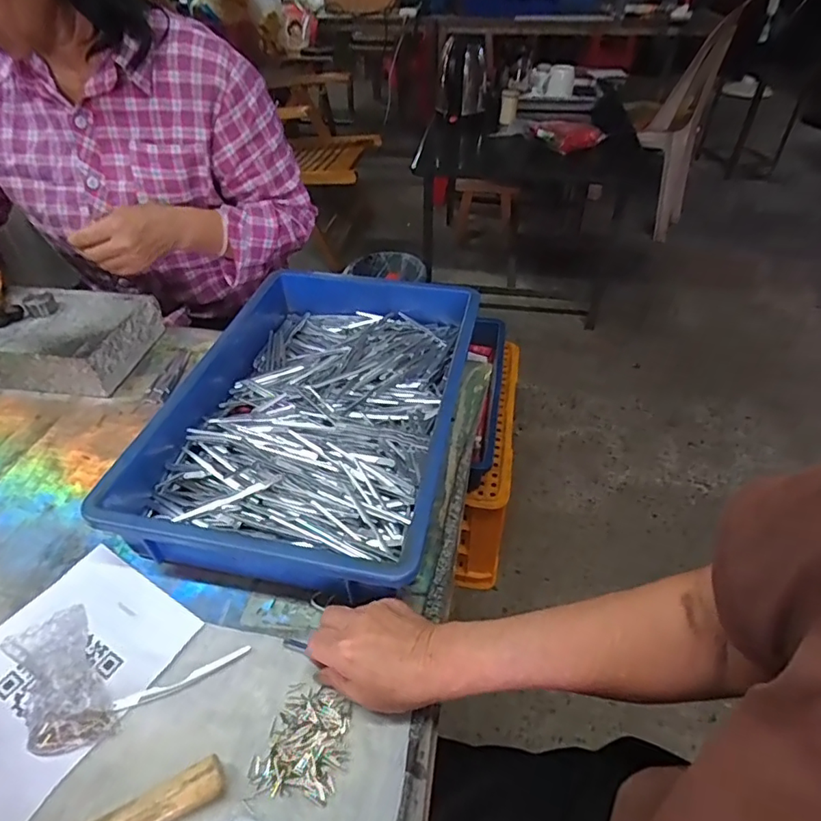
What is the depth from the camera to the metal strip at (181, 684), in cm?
43.3
